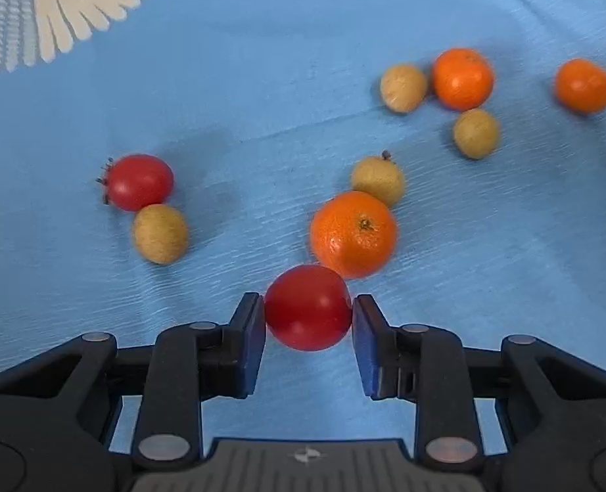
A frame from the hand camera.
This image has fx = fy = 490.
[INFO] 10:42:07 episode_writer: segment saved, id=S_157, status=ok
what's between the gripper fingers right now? a round red tomato-like fruit
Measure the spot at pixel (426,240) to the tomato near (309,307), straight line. Looks like 0.099 m.
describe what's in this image A black two-finger gripper works over a blue cloth scattered with small round red, orange and yellowish-brown fruits.
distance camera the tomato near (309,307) 0.140 m.
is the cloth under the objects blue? yes, it's blue
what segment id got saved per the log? S_157
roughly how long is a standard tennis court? A standard tennis court is about 23.8 m long.
